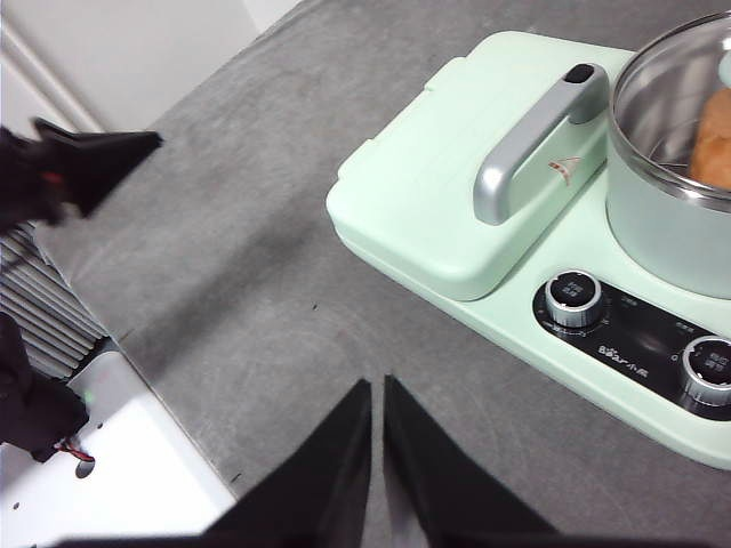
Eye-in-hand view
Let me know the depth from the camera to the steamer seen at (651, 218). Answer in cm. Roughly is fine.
Looks like 30 cm.

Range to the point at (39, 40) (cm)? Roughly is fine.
Somewhere near 112 cm.

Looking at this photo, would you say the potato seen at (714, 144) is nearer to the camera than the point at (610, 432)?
yes

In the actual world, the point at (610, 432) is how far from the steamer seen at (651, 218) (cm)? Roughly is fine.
Just about 14 cm.

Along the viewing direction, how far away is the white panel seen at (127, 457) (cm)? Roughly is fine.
Estimated at 46 cm.

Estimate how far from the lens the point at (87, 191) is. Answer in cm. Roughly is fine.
About 35 cm.

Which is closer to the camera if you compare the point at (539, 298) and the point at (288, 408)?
The nearer one is the point at (539, 298).

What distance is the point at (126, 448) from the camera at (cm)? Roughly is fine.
47 cm, roughly.

